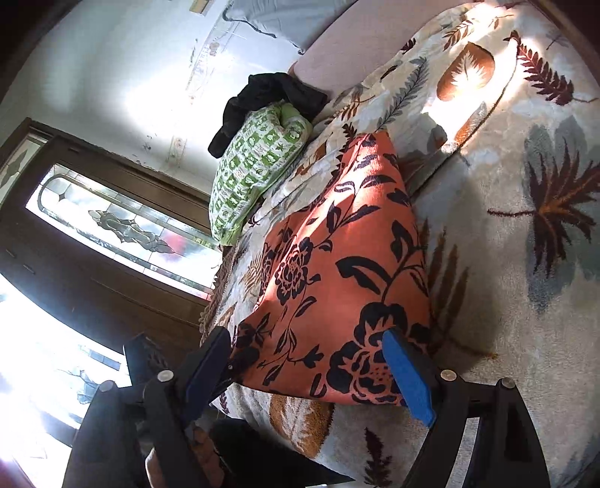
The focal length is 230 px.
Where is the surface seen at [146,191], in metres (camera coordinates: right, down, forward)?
(-0.894, -0.415, 1.038)

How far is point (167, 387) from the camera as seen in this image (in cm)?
6.2

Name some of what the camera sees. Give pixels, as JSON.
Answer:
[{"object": "leaded glass window", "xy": [124, 228]}]

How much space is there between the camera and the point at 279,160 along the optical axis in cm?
56.4

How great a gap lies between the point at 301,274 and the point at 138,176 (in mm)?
1354

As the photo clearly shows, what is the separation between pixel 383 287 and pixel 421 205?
11.4 cm

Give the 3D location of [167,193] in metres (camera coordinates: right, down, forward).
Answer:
(-0.781, -0.409, 1.112)

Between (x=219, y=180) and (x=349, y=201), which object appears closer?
(x=349, y=201)

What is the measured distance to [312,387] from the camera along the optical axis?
0.482 feet

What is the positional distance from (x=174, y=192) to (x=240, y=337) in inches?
48.05

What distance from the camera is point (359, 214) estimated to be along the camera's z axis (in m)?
0.180

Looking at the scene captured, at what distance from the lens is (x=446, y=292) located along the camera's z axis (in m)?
0.147

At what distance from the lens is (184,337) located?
0.965 meters

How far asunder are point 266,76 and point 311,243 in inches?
25.14

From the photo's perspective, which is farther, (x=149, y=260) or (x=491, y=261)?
(x=149, y=260)

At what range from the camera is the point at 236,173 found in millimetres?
612

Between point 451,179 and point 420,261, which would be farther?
point 451,179

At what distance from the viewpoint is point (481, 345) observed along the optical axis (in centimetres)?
10.7
